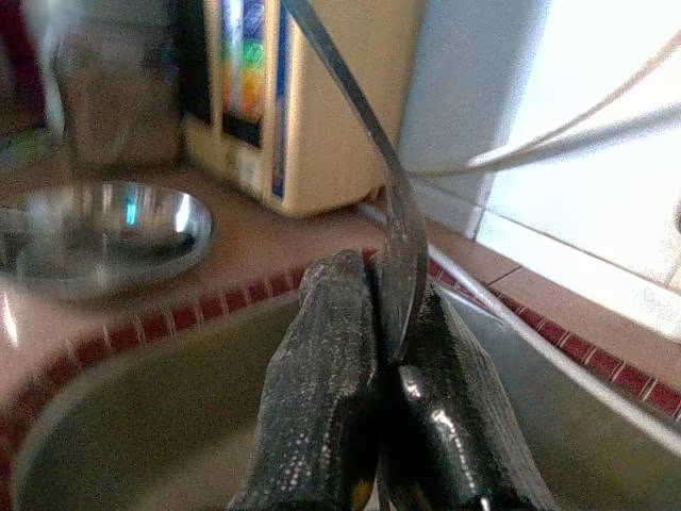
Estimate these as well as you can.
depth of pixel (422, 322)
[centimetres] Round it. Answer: Depth: 7 cm.
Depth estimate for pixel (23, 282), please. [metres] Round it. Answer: Pixel (23, 282) sits about 0.29 m away.
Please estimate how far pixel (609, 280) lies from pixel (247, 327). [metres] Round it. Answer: I get 0.30 m.
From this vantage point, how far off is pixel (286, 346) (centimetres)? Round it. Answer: Somewhere near 6 cm.
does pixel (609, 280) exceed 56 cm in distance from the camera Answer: nope
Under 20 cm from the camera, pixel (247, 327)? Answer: nope
